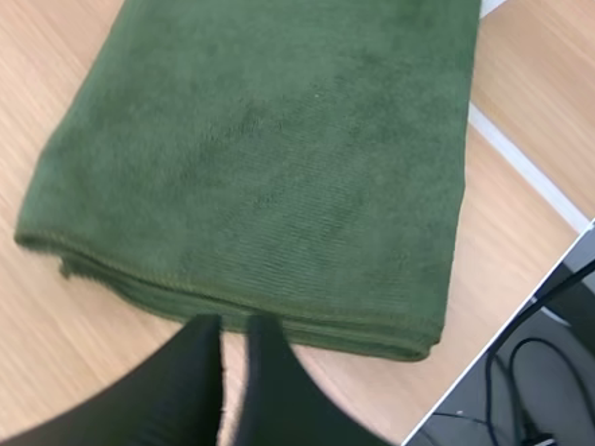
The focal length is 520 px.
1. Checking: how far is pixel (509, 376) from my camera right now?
101.6 cm
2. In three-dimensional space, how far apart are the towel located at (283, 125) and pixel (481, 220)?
12.2 cm
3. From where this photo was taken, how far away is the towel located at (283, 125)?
26.8 cm
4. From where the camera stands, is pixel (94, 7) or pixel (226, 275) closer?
Pixel (226, 275)
